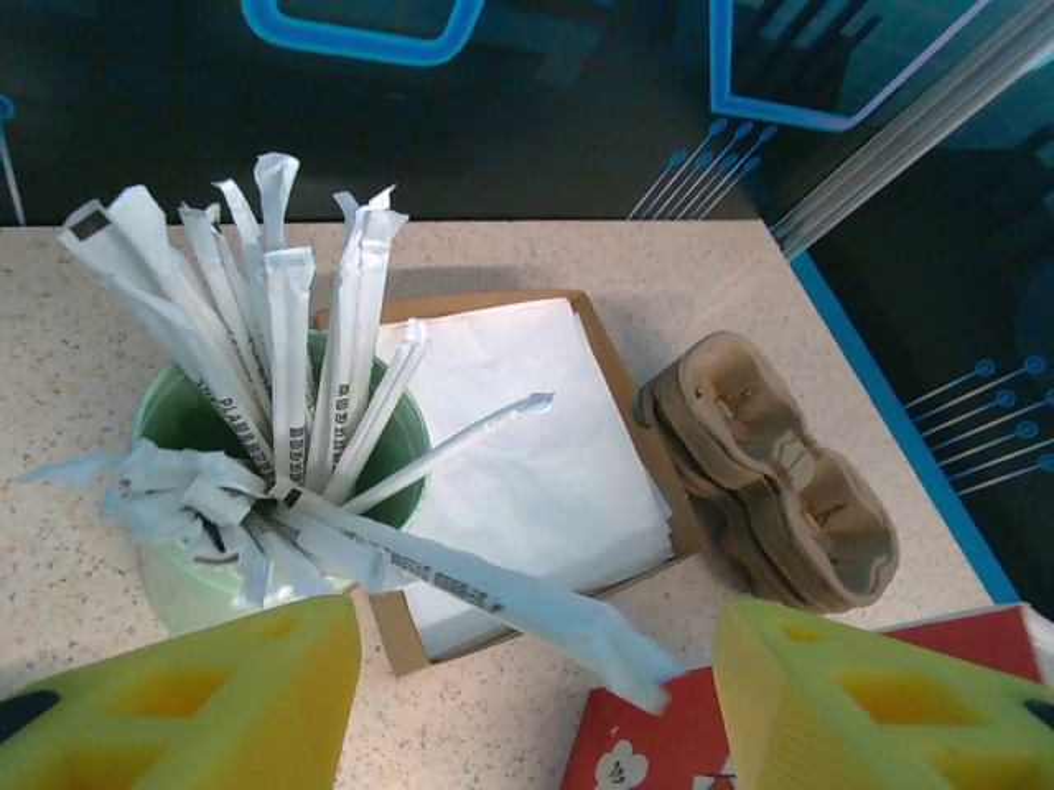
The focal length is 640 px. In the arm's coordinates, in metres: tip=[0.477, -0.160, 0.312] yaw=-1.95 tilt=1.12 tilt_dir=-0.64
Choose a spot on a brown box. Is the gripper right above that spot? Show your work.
Brown box: at (404, 649)
Spot straight below the gripper: (261, 751)
Gap right in the image ≈ 0.057 m
Gap up in the image ≈ 0.050 m
Image right, in the arm's axes = (cos(yaw), sin(yaw)) = (cos(-1.95), sin(-1.95)) = (-0.370, -0.929)
Image up, in the arm's axes = (-sin(yaw), cos(yaw)) = (0.929, -0.370)
Move = gap right × image right + gap up × image up = 0.057 × (-0.370, -0.929) + 0.050 × (0.929, -0.370) = (0.025, -0.071) m
Target = tip + move = (0.477, -0.160) + (0.025, -0.071) = (0.502, -0.231) m
Length of the move = √(0.025² + (-0.071)²) = 0.075 m
Lined up (within 0.02 m)? 0.075 ≥ 0.02, so no
